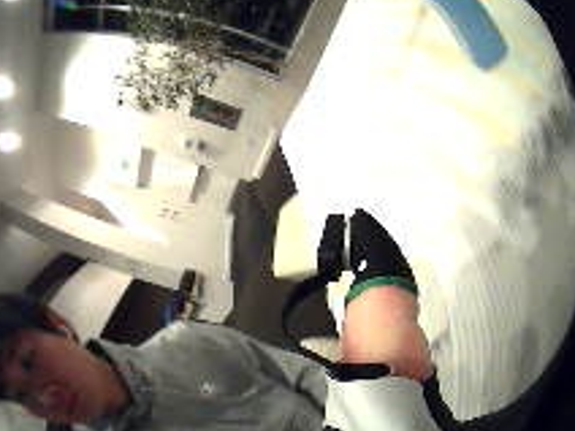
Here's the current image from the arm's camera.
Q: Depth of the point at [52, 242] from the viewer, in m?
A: 1.87 m
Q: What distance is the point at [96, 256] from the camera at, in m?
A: 2.16 m
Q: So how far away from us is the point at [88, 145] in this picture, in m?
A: 2.37 m
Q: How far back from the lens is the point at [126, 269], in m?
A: 2.38 m
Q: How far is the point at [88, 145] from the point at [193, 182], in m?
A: 2.05 m
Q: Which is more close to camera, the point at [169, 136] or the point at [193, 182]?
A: the point at [169, 136]
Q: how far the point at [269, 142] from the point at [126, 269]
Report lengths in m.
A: 2.84 m
